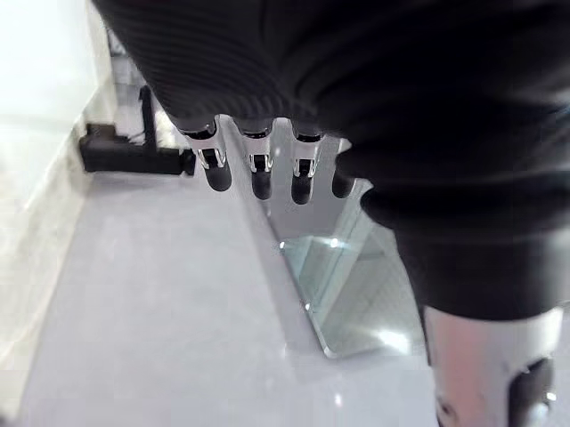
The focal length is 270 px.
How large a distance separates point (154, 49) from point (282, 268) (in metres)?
0.381

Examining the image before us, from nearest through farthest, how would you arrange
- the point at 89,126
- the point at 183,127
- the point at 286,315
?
1. the point at 183,127
2. the point at 286,315
3. the point at 89,126

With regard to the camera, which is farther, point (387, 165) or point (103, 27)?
point (103, 27)

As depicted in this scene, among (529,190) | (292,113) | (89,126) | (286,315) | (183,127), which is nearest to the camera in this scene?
(529,190)

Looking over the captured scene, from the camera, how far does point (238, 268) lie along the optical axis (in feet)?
1.326

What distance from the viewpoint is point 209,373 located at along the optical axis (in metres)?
0.282

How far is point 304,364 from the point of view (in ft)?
1.033

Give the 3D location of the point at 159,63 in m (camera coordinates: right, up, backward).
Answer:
(-0.032, 0.039, -0.065)

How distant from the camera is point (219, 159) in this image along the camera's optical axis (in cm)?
15.5

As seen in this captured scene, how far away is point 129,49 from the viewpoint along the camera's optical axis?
65mm

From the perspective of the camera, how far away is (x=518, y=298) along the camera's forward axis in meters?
0.044

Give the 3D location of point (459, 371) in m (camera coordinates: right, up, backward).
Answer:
(0.033, -0.029, -0.053)

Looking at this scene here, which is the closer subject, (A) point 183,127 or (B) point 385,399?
(A) point 183,127

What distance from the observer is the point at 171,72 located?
2.68 inches

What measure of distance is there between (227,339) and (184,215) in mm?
242

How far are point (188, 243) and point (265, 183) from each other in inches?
10.97

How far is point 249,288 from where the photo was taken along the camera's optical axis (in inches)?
14.92

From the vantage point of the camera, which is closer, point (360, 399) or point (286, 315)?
point (360, 399)

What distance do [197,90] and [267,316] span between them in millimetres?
320

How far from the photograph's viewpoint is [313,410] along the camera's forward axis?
0.918ft

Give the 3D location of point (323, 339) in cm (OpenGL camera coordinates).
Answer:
(4.2, -14.9, -34.5)

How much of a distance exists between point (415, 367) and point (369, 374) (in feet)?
0.226

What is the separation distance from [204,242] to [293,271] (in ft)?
0.493
